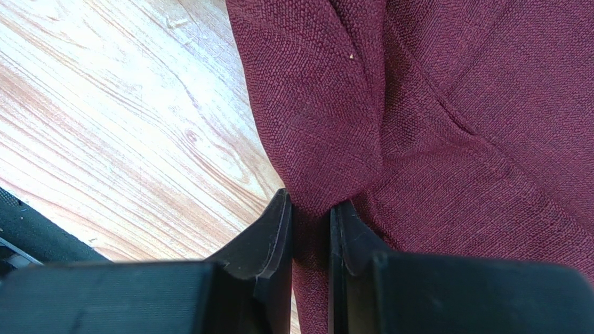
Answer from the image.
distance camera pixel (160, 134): The image puts pixel (160, 134) at a depth of 0.153 m.
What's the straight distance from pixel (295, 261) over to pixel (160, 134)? Straight-line distance, pixel (295, 261) to pixel (160, 134): 0.082 m.
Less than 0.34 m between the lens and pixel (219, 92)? Yes.
